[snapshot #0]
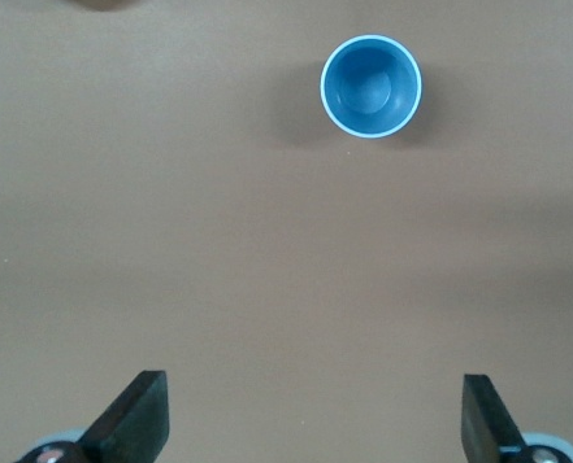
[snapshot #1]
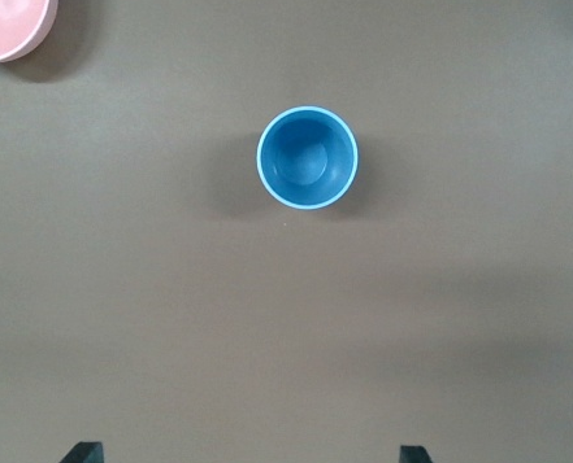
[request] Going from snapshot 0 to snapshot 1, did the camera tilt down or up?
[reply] up
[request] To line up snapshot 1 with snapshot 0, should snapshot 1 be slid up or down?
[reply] up
